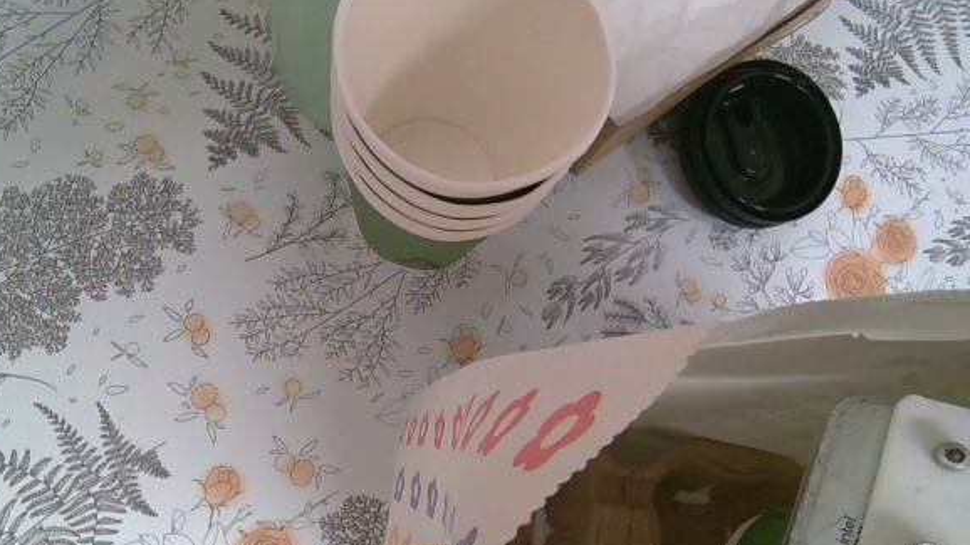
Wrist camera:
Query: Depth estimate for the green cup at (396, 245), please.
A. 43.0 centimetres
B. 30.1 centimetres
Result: B
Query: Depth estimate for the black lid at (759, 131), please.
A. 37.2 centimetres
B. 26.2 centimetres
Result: A
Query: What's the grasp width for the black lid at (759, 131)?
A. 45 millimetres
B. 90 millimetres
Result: B
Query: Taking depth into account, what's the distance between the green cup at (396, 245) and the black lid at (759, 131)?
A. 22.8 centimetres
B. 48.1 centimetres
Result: A
